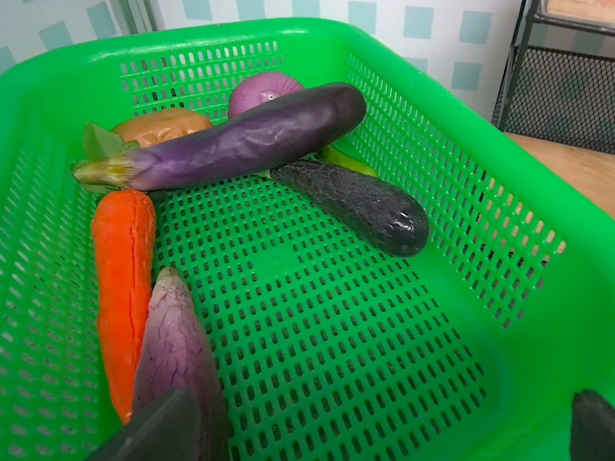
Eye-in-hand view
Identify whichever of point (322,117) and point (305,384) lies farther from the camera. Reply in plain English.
It's point (322,117).
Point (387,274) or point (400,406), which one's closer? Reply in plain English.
Point (400,406).
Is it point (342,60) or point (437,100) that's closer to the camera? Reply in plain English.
The closer one is point (437,100).
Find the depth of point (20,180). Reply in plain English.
Looks like 23.6 cm.
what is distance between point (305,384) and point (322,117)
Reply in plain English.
Looks like 17.3 cm.
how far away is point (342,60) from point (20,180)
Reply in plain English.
I get 24.3 cm.
